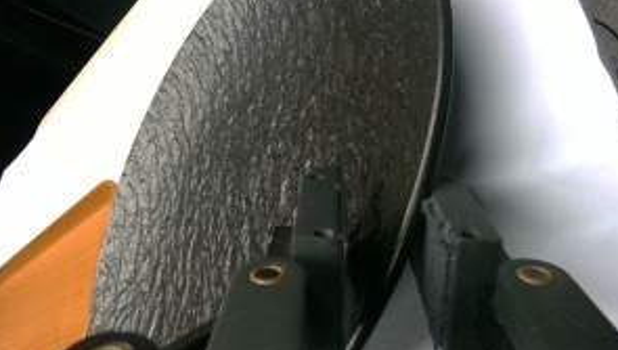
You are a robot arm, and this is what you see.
distance camera to the spot at pixel (107, 145): 37 centimetres
the spot at pixel (493, 68) z distance from camera: 12 centimetres
the spot at pixel (598, 189) z-depth: 9 centimetres
the spot at pixel (552, 237) distance to camera: 9 centimetres
the spot at pixel (319, 250) vs the spot at pixel (560, 34) closest: the spot at pixel (319, 250)
the spot at pixel (202, 110) distance to camera: 22 centimetres
